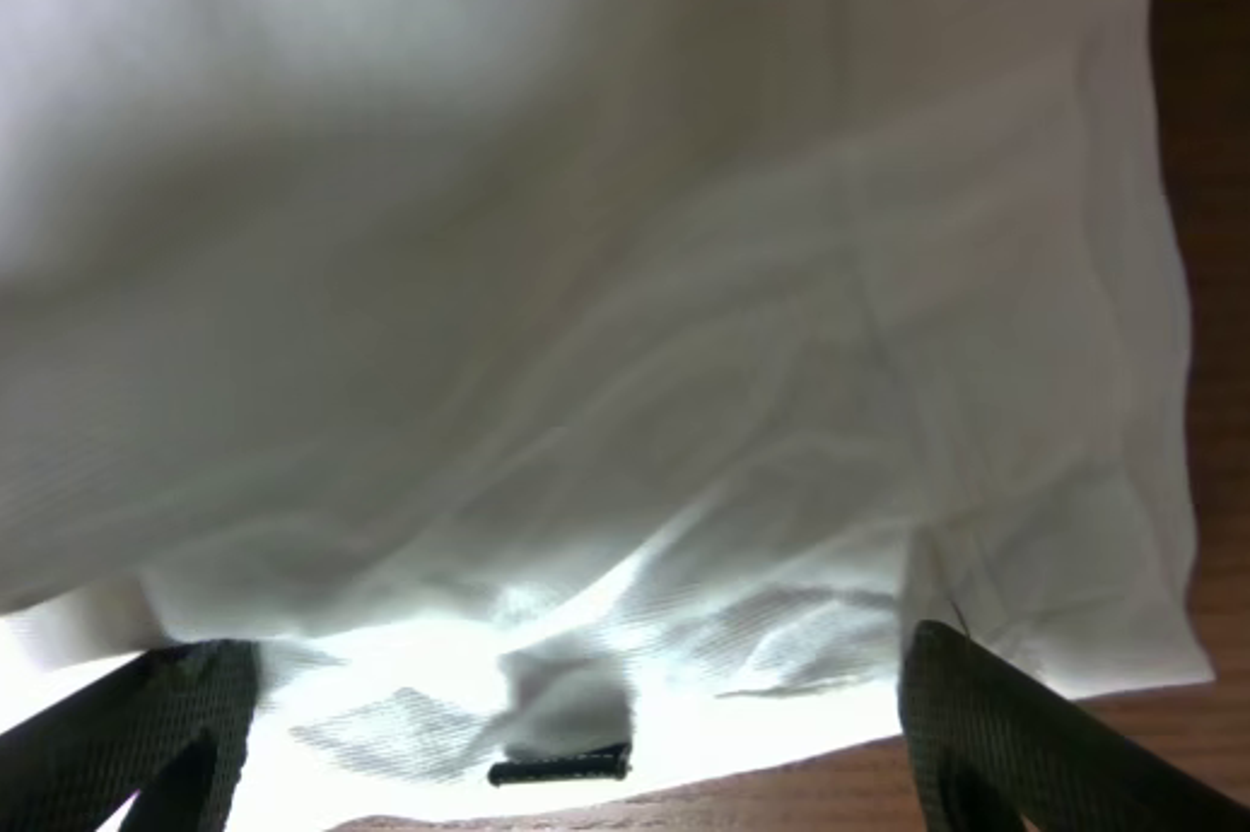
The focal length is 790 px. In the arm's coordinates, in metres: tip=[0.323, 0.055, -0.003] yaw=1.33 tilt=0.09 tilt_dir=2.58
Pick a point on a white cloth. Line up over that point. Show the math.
White cloth: pixel (536, 326)
Where the gripper would land: (574, 651)
Error right in the image: about -0.004 m
Error up in the image: about 0.043 m
Image right, in the arm's axes = (cos(yaw), sin(yaw)) = (cos(1.33), sin(1.33)) = (0.238, 0.971)
Image up, in the arm's axes = (-sin(yaw), cos(yaw)) = (-0.971, 0.238)
Move = error right * image right + error up * image up = -0.004 * (0.238, 0.971) + 0.043 * (-0.971, 0.238) = (-0.043, 0.006) m
New position = tip + move = (0.323, 0.055) + (-0.043, 0.006) = (0.280, 0.061) m
Length of the move = sqrt((-0.043)^2 + 0.006^2) = 0.043 m
Lined up already (within 0.02 m)? 0.043 >= 0.02, so no
